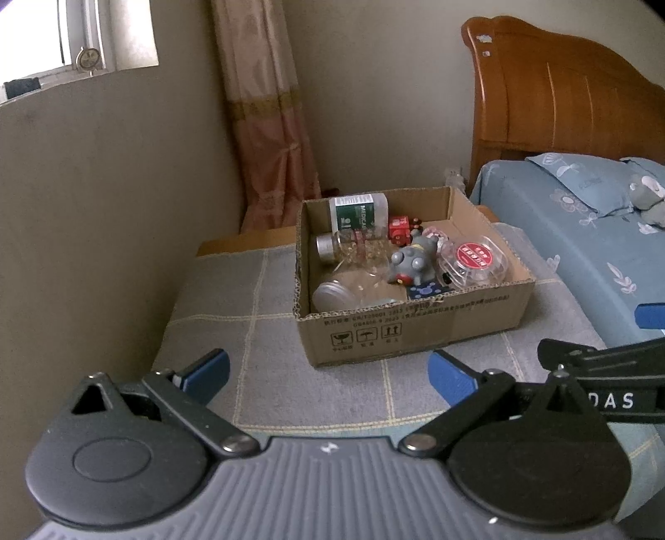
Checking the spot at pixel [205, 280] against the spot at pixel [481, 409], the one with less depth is the spot at pixel [481, 409].
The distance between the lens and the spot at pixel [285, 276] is 43.9cm.
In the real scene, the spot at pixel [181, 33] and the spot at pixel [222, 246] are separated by 54.3cm, point to point.
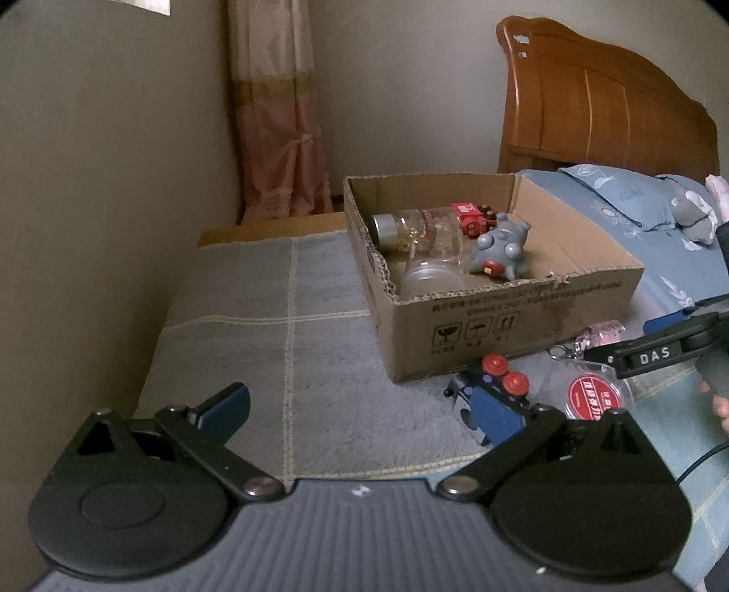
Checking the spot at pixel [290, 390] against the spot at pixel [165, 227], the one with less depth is the spot at pixel [290, 390].
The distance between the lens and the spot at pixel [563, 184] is 94.0cm.
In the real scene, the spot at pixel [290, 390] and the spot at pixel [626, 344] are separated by 24.5cm, point to point.
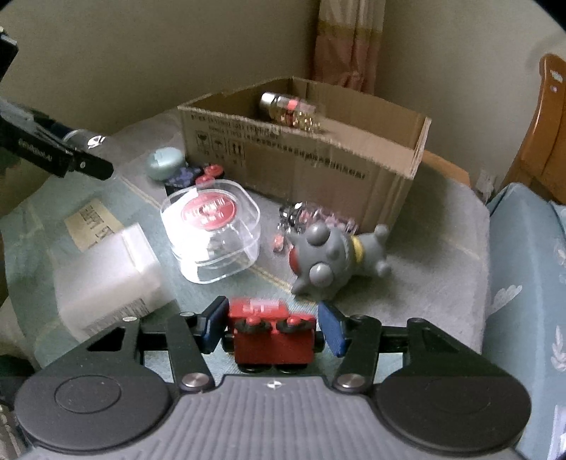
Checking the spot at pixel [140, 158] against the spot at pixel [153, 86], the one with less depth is the spot at pixel [140, 158].
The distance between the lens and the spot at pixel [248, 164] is 25.0cm.
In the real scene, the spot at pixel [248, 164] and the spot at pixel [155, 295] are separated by 15.4cm, point to point.
